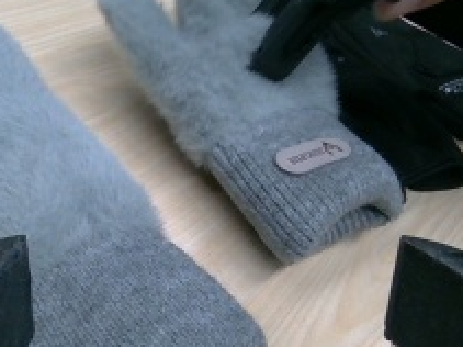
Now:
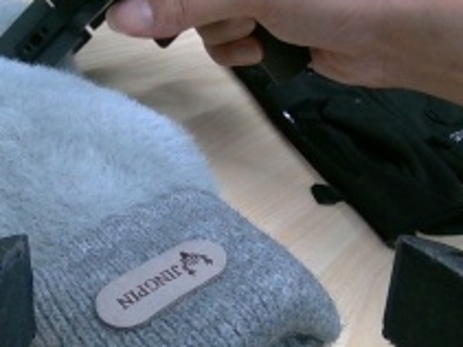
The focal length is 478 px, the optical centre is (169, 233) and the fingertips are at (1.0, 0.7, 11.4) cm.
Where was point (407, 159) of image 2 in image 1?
[393, 115]
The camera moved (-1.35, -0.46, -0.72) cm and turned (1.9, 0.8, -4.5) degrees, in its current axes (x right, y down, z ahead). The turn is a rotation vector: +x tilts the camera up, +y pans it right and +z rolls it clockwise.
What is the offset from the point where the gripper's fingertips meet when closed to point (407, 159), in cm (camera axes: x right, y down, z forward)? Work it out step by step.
In image 1: (393, 115)
Lens distortion: small
Without the rotation = (393, 115) rotated by (-1.9, -0.8, 4.5) degrees = (391, 150)
Parallax in x = 391 - 407 = -16 px
Pixels from centre = 391 - 169 = 222 px
Depth = (focal length · move right - pixels from centre · move ahead) / parallax = (478 · (-1.35) - 222 · (-0.72)) / (-16) = (-645.3 - (-159.84)) / (-16) = -485.46 / (-16) = 30.3 cm
Right of the camera = (x - centre x) · depth / focal length = (407 - 169) · 30.3 / 478 = 15.1 cm
Down from the camera = (y - centre y) · depth / focal length = (159 - 233) · 30.3 / 478 = -4.7 cm
Offset = (right, down, depth) - fingertips = (15.1, -4.7, 30.3) - (1.0, 0.7, 11.4) = (14.1, -5.4, 18.9) cm
If I closed now, would that point be between the fingertips? no
